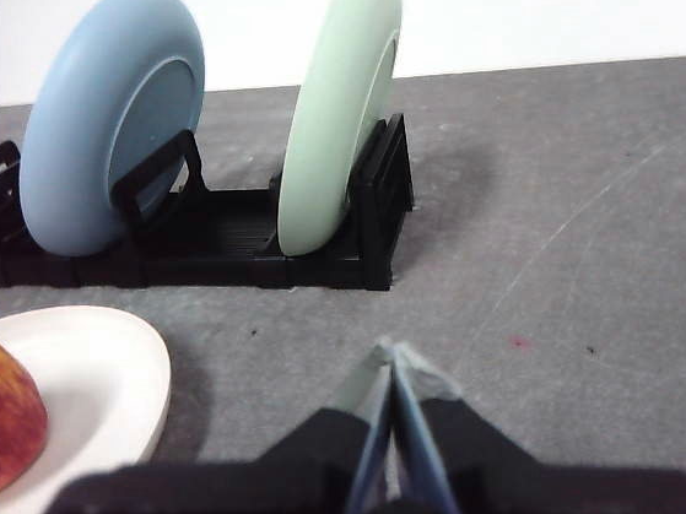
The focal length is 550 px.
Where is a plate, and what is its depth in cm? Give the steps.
Pixel: (123, 86)
Edge pixels: (29, 231), (184, 6)
Apparent size = √((184 − 29)² + (231 − 6)²) = 273 px
Physical size ≈ 17.8 cm
Depth = focal length × physical size ÷ apparent size = 550 × 17.8 ÷ 273 = 35.9 cm
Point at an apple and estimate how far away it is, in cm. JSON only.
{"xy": [20, 417], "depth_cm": 25.5}
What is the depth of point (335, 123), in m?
0.285
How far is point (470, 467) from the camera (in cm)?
6.7
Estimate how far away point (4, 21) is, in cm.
81.8
